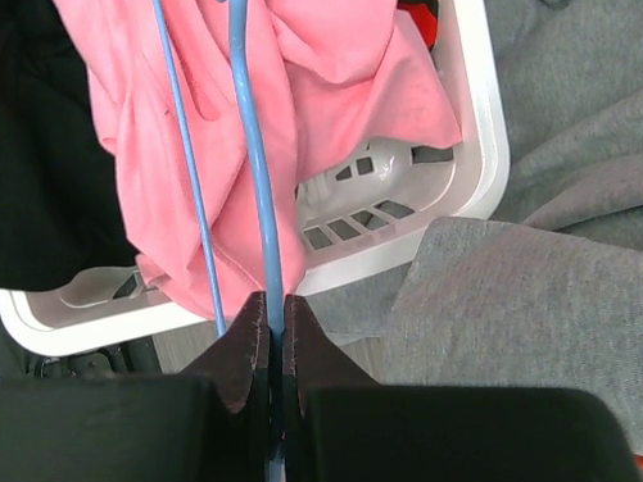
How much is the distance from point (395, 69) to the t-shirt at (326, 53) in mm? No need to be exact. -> 39 mm
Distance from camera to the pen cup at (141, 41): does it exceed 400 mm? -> not in view
